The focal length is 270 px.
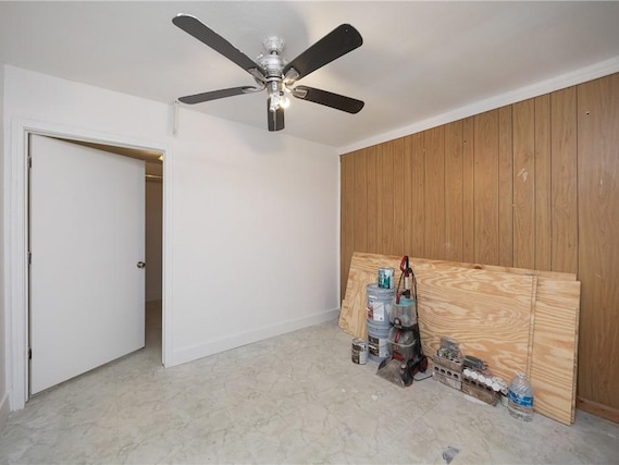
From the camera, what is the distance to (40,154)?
224 centimetres

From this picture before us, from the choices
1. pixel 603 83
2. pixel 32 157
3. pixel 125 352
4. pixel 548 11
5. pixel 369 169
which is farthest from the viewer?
pixel 369 169

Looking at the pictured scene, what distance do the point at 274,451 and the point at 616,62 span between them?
3.43m

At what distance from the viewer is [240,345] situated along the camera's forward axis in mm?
3089

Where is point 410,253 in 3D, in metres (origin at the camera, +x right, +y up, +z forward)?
(1.20, -0.24, 3.10)

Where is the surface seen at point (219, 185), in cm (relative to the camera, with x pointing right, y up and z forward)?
(-96, 51, 294)

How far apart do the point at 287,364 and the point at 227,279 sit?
3.61 ft

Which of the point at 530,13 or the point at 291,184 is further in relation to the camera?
the point at 291,184

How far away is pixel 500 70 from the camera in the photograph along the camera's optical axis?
1.95 m

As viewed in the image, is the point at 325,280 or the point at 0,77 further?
the point at 325,280

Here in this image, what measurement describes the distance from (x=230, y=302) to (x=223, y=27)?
2472 mm

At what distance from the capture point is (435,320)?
8.43ft

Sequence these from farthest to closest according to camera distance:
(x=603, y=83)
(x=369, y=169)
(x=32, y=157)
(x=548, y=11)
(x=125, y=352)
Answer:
(x=369, y=169) > (x=125, y=352) > (x=32, y=157) > (x=603, y=83) > (x=548, y=11)

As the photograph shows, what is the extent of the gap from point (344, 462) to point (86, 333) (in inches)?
96.3

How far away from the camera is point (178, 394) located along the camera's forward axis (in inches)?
87.4

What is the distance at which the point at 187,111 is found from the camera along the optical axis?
274cm

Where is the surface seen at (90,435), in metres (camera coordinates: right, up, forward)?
(-1.42, -1.31, 1.81)

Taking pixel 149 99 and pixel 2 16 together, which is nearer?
pixel 2 16

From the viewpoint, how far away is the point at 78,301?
2462 millimetres

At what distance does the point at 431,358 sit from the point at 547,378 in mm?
837

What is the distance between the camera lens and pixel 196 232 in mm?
2811

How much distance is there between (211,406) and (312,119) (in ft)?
9.19

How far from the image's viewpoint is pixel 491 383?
199 cm
